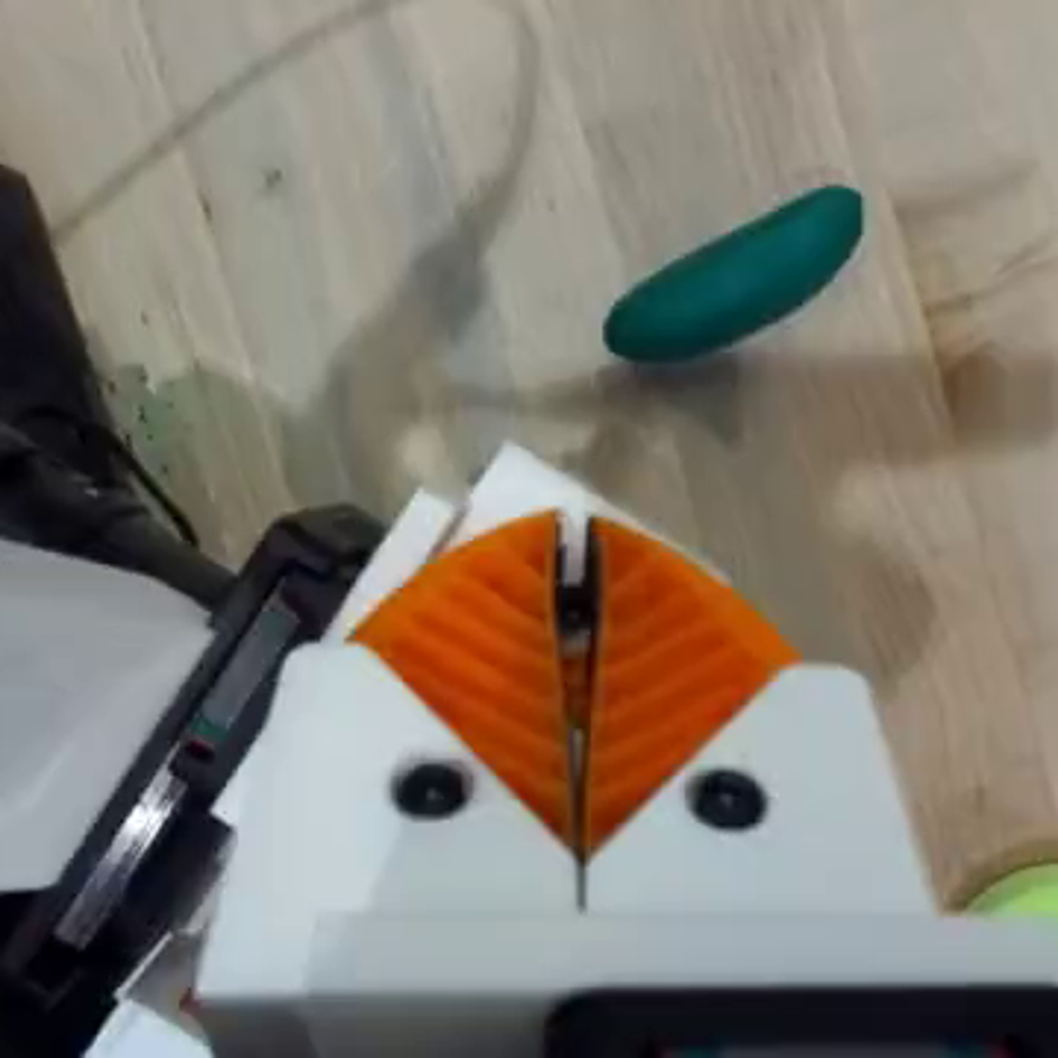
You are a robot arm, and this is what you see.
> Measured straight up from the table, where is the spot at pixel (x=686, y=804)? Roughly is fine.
~285 mm.
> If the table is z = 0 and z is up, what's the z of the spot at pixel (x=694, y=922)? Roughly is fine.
~298 mm.
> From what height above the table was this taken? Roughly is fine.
~374 mm.
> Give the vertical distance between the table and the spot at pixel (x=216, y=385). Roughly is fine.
~0 mm.
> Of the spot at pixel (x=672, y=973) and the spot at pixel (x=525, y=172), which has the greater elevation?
The spot at pixel (x=672, y=973).
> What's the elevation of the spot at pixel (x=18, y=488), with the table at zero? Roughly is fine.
~178 mm.
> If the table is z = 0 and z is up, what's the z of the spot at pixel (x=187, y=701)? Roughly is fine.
~195 mm.
